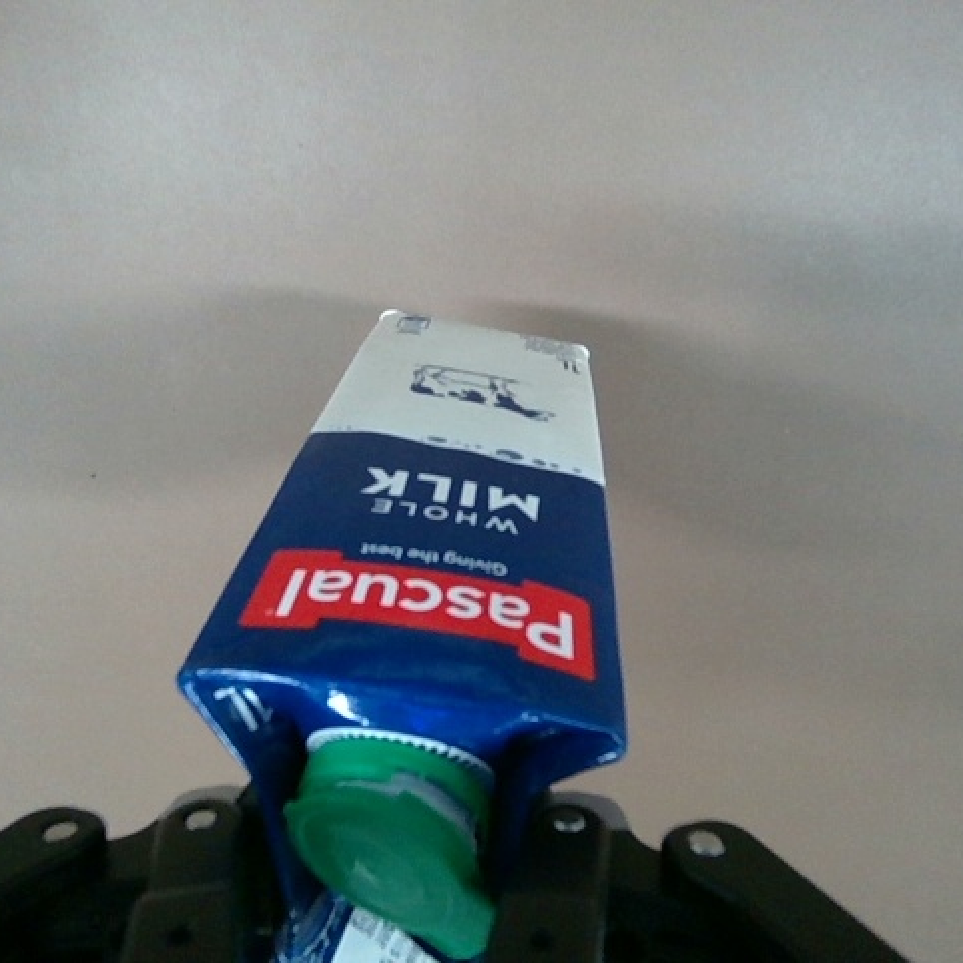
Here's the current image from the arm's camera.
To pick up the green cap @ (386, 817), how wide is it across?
2.9 cm
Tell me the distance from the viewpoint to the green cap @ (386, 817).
10.8 cm
